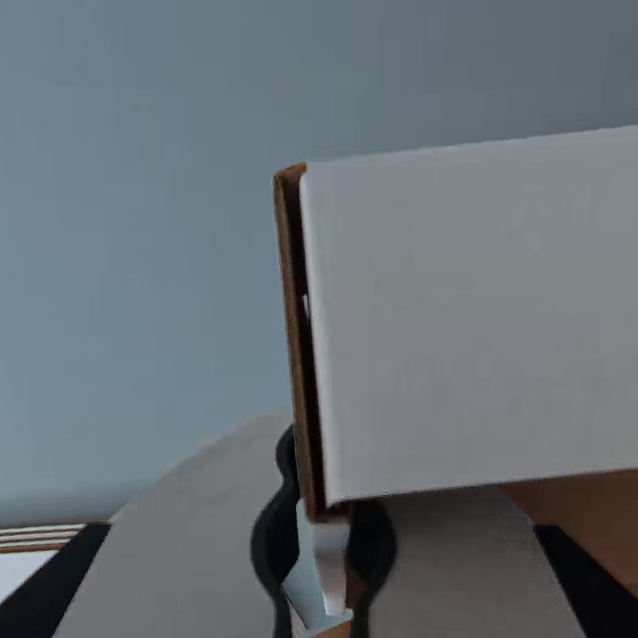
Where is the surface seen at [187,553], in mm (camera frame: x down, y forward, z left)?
(32, 84, 18)

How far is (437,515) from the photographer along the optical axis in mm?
92

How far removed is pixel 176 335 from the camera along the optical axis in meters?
0.293

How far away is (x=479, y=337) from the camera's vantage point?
0.278 feet

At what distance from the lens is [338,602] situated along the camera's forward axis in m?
0.130

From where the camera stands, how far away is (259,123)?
23.4cm

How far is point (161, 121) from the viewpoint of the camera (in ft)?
0.780

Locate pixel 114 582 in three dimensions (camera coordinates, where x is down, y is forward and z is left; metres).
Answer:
(0.033, 0.079, 0.026)

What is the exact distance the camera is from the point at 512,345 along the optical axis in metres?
0.084

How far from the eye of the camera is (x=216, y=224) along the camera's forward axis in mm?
258

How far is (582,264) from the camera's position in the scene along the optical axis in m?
0.090
